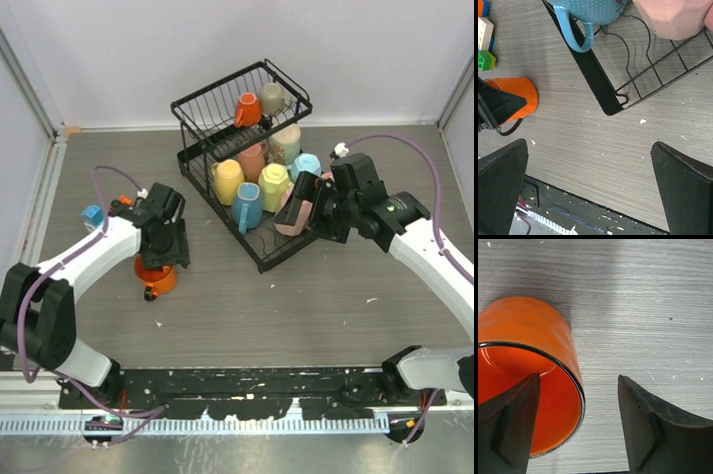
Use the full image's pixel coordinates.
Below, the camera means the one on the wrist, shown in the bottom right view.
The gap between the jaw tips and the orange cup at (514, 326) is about 5.8 cm.
